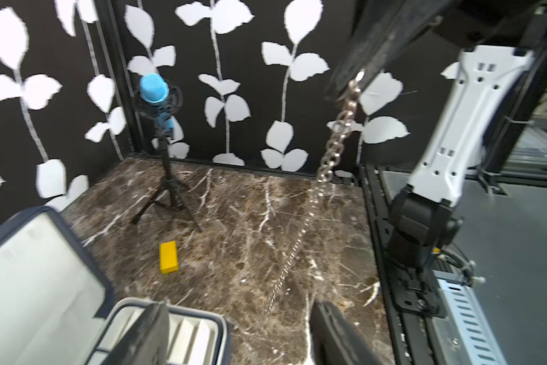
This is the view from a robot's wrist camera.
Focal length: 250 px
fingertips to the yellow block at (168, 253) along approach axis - 306 millimetres
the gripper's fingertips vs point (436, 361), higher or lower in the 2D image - higher
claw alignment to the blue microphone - left 158 millimetres, up 3 millimetres
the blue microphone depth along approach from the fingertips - 421 millimetres
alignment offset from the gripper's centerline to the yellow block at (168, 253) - left 136 millimetres, down 269 millimetres
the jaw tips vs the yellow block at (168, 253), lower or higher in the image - lower
